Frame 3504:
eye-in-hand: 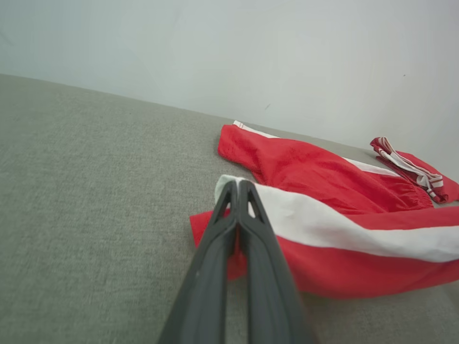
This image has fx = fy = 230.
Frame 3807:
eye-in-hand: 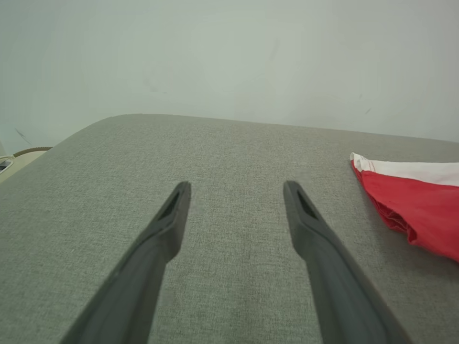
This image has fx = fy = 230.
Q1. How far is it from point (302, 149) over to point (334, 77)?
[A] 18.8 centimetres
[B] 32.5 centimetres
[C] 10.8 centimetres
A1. B

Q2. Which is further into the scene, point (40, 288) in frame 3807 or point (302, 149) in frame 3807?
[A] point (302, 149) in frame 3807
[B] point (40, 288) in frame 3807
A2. A

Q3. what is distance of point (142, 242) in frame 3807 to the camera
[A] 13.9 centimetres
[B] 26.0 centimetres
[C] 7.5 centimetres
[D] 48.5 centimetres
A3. C

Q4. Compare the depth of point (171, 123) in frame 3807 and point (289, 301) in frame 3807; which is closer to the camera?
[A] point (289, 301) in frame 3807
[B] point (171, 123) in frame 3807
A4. A

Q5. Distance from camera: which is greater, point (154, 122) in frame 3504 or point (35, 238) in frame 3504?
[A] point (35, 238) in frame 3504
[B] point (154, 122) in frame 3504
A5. B

